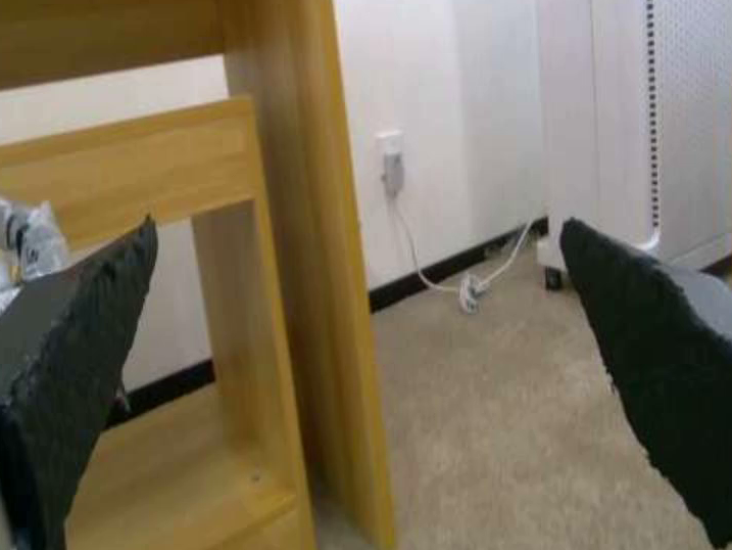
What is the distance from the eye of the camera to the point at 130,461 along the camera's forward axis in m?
0.766

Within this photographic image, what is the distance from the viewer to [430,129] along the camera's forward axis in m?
1.557

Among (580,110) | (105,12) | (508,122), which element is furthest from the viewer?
(508,122)

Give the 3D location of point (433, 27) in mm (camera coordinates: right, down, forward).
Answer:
(203, -571, 1514)

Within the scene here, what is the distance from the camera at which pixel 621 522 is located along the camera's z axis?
72.6cm

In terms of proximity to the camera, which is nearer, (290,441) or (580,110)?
(290,441)

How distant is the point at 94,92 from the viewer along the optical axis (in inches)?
40.23

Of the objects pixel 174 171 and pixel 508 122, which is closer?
pixel 174 171

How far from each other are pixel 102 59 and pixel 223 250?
297 millimetres

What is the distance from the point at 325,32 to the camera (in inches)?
22.70

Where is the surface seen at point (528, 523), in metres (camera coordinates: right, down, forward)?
(0.229, 0.266, 0.744)

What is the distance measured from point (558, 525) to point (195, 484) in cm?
51.8

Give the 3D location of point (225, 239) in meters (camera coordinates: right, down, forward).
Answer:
(-0.216, -0.041, 0.740)

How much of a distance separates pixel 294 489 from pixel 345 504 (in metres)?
0.123

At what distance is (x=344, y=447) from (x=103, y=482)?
1.196 ft

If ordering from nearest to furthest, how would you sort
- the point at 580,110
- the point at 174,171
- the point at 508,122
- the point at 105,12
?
the point at 174,171
the point at 105,12
the point at 580,110
the point at 508,122

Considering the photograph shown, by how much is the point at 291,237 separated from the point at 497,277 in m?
1.003

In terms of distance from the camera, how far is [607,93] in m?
1.151

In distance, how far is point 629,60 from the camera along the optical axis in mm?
1090

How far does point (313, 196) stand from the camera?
668 mm

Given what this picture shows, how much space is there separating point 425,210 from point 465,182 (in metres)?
0.172

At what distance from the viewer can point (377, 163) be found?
1478 mm

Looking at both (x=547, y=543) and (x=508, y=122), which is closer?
(x=547, y=543)
